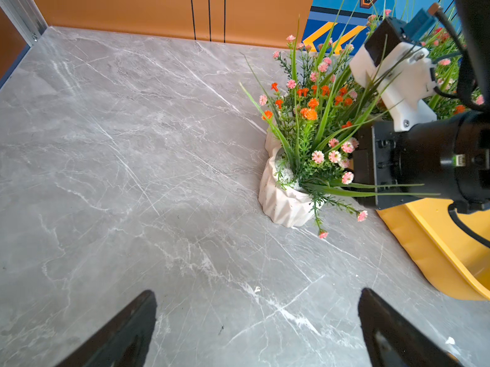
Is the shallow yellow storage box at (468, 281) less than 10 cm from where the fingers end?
nope
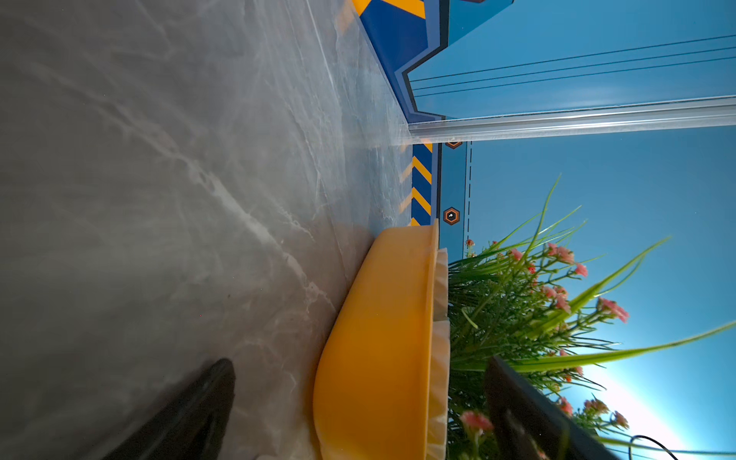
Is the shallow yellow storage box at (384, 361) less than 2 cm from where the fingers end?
nope
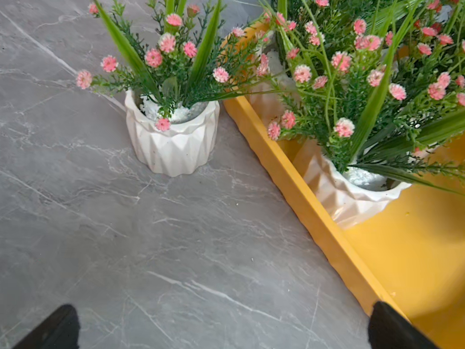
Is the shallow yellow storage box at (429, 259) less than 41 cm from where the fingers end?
yep
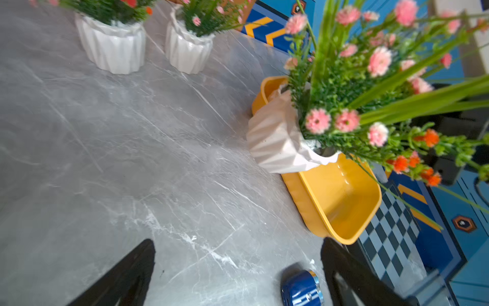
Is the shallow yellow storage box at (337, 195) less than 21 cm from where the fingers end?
nope
